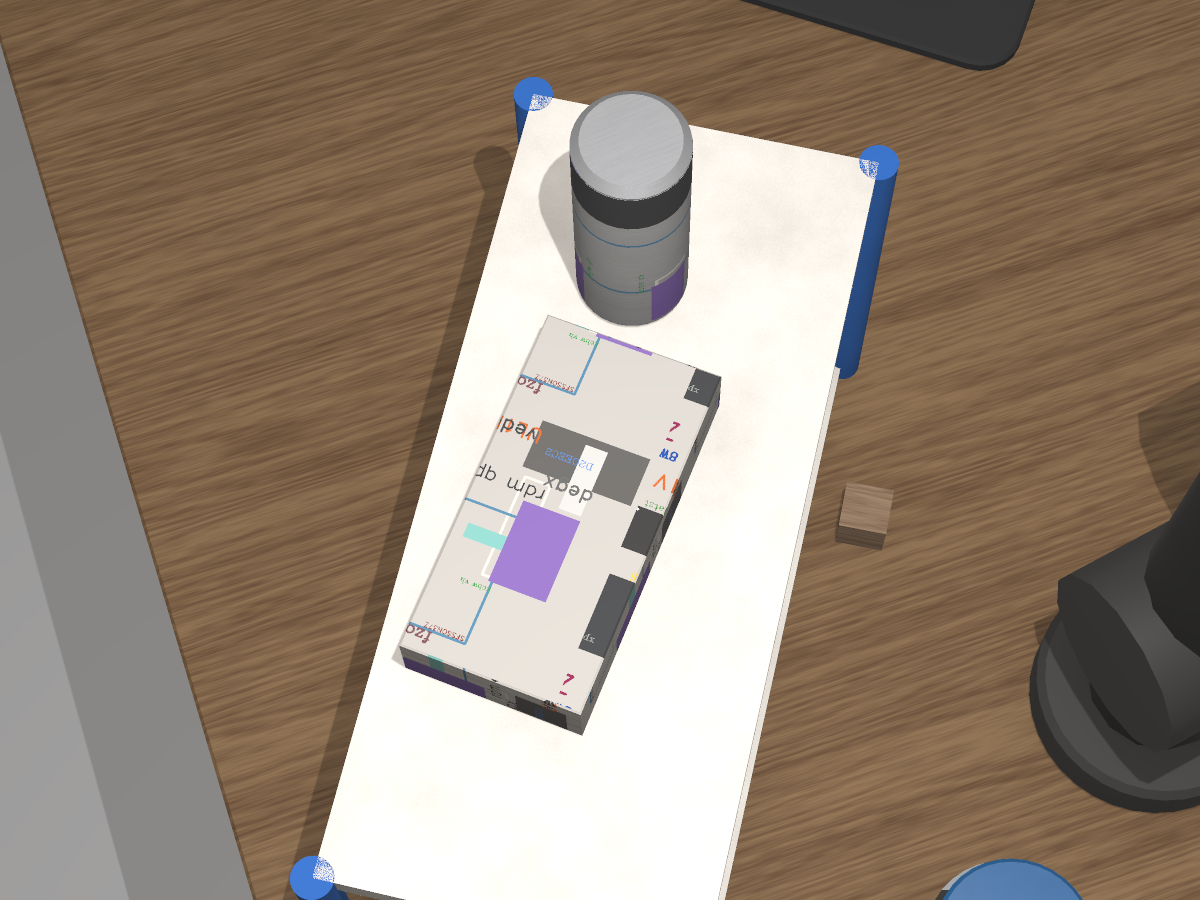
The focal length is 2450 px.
closer: the block at pixel x=864, y=516 or the can at pixel x=631, y=206: can
max dimension of the box at pixel x=562, y=524 (mm): 174
the box at pixel x=562, y=524 aperture needed (mm): 88
the box at pixel x=562, y=524 distance to camera (mm): 1084
